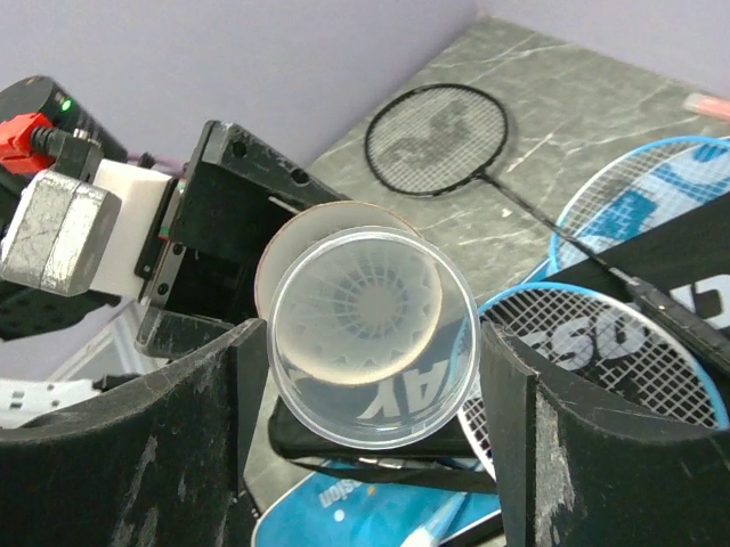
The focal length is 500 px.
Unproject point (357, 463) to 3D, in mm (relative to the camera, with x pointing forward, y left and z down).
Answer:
(471, 7, 180)

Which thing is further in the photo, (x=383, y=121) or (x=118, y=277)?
(x=383, y=121)

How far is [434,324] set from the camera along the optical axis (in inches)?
6.10

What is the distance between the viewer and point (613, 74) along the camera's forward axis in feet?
2.084

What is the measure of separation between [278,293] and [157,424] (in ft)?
0.255

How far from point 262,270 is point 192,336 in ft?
0.279

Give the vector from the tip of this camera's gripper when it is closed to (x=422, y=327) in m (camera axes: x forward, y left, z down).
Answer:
(0.006, -0.015, -0.001)

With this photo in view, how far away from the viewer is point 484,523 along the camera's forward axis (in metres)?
0.433

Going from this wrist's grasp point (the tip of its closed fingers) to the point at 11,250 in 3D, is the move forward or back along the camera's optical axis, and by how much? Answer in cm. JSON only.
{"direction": "forward", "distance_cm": 3.0}

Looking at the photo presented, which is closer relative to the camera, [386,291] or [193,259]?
[386,291]

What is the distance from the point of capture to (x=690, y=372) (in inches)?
15.79

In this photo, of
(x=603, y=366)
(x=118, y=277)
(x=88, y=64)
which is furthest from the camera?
(x=88, y=64)

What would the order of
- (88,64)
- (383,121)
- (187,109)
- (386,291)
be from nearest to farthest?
1. (386,291)
2. (88,64)
3. (187,109)
4. (383,121)

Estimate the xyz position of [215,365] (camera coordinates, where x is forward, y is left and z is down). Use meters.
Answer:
(0.109, 0.032, 0.020)

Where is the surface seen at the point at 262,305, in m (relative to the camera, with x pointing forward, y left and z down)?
(0.169, 0.034, 0.011)

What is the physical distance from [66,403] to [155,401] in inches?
18.08

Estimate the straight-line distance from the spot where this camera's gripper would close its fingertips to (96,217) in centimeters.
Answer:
11.3

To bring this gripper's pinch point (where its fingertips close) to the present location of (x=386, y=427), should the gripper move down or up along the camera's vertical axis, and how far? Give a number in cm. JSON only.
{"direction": "down", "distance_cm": 3.1}

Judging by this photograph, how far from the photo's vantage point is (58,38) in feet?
1.830

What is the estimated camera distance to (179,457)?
0.089 m

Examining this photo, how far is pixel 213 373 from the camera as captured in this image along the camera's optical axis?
107mm

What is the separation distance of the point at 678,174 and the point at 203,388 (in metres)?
0.563

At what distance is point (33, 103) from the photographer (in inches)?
9.53

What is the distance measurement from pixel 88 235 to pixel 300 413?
102 mm

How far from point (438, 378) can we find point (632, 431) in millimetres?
96

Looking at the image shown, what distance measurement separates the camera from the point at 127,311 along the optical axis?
0.804 metres

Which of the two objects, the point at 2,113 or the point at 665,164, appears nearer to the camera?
the point at 2,113
